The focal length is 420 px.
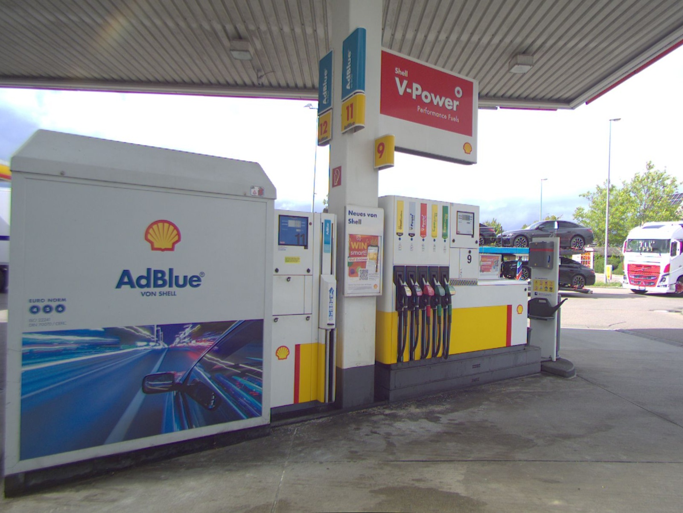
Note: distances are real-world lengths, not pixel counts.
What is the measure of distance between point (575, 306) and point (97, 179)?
1572 centimetres

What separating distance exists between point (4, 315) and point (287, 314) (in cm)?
197

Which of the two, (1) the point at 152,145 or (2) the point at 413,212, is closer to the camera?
(1) the point at 152,145

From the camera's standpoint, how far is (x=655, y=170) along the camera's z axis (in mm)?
56182

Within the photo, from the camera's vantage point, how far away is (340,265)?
13.5 feet

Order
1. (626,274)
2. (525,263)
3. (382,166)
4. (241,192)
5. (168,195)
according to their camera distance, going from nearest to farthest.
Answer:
(168,195) < (241,192) < (382,166) < (525,263) < (626,274)

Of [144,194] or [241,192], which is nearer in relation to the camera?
[144,194]

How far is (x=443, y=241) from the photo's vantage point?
483 cm

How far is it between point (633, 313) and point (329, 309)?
12.9 m

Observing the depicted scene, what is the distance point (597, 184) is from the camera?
2675 inches

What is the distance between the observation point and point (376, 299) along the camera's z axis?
4.54m

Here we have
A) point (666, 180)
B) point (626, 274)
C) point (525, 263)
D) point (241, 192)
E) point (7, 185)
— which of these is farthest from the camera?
point (666, 180)

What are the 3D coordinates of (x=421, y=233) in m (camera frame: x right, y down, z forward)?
(0.90, -0.25, 4.65)

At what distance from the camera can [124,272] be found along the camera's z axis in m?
3.12

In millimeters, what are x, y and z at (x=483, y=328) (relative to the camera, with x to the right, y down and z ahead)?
(1781, 863, 5144)

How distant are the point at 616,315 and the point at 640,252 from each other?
12.4m

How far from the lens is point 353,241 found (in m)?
4.24

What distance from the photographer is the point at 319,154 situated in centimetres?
414

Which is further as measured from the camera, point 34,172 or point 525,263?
point 525,263

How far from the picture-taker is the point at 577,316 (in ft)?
39.3

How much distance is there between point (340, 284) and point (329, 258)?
0.88 ft

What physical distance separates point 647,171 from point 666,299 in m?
47.1

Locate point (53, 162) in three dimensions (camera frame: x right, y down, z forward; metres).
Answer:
(-1.90, -0.60, 2.90)
